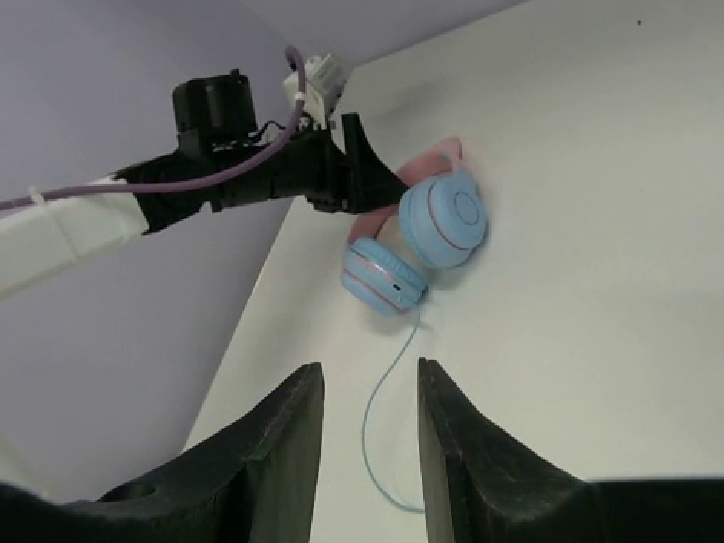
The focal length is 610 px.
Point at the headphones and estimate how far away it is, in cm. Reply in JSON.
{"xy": [440, 212], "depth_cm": 53.2}
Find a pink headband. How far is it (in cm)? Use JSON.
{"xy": [437, 160], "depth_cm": 65.9}
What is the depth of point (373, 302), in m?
0.58
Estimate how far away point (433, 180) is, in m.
0.55
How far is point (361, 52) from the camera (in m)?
0.94
